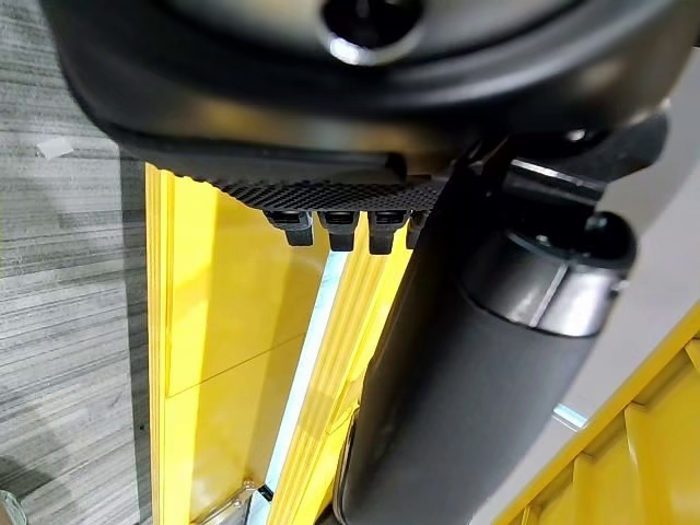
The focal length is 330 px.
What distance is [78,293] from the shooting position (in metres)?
0.658

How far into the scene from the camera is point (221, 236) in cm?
62.0

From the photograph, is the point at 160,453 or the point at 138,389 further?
the point at 138,389

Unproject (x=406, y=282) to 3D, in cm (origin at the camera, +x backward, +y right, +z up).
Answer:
(-6.7, 0.8, -0.1)

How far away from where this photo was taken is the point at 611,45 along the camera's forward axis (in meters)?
0.039

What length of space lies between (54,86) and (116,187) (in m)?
0.177

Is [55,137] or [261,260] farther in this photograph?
[261,260]

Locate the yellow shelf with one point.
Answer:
[219,328]

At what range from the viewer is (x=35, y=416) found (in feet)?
2.346

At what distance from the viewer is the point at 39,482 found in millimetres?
802

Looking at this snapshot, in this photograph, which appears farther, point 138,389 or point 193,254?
point 138,389

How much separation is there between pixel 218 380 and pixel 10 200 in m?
0.514

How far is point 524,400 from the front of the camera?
0.059 meters

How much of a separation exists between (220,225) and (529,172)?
24.83 inches

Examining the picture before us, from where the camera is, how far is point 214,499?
42.95 inches

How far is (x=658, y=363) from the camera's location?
0.555 metres

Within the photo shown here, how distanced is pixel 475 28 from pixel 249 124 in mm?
32

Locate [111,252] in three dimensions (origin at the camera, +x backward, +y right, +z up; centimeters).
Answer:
(-66.4, -51.1, 4.8)
